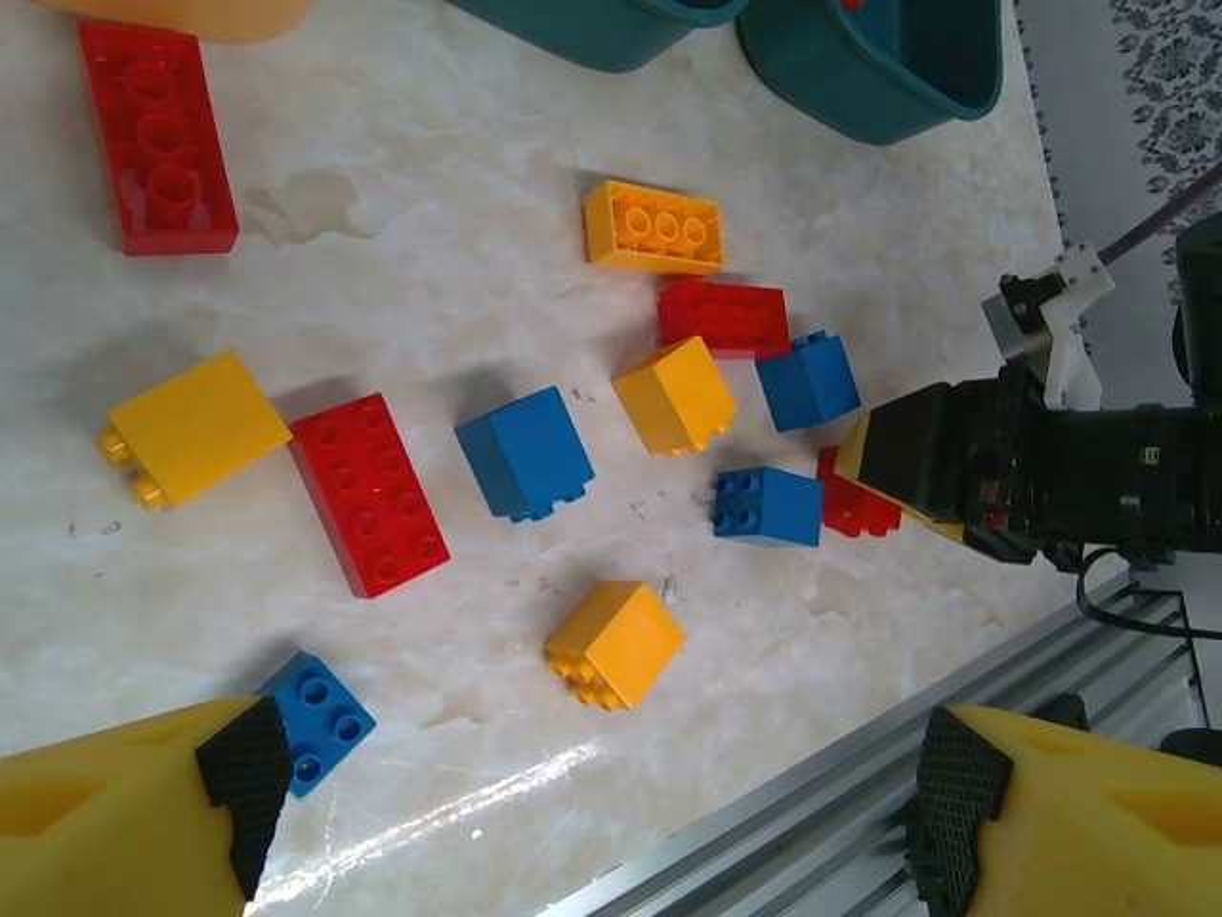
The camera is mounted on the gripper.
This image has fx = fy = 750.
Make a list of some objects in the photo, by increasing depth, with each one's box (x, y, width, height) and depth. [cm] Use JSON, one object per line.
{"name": "yellow toy block", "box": [97, 352, 193, 158], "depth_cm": 21.5}
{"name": "red toy block", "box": [78, 23, 161, 233], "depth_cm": 22.5}
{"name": "blue toy block", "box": [256, 653, 120, 146], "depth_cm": 23.5}
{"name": "red toy block", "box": [290, 394, 161, 204], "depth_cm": 24.9}
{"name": "blue toy block", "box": [456, 386, 138, 137], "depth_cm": 27.1}
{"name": "yellow toy block", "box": [544, 581, 141, 130], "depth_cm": 28.3}
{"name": "yellow toy block", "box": [613, 338, 124, 119], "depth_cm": 31.4}
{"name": "yellow toy block", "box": [584, 181, 140, 94], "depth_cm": 32.2}
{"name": "blue toy block", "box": [712, 468, 111, 78], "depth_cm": 33.8}
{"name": "red toy block", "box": [659, 279, 133, 78], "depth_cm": 35.2}
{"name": "blue toy block", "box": [756, 331, 105, 101], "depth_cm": 36.3}
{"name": "teal plastic bin", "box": [739, 0, 263, 145], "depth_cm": 37.5}

